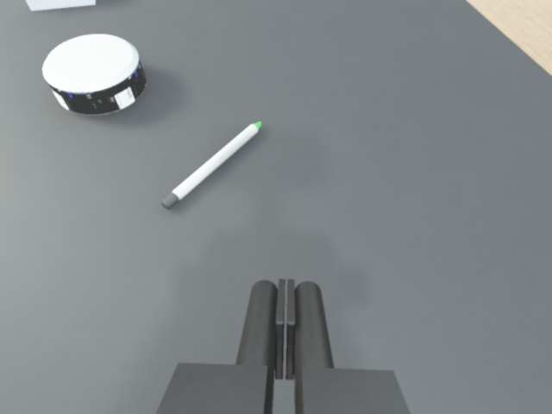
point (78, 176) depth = 29.3 centimeters
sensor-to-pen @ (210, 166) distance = 29.3 centimeters
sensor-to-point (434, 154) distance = 32.1 centimeters
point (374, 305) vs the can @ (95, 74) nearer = Point (374, 305)
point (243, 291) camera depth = 24.5 centimeters
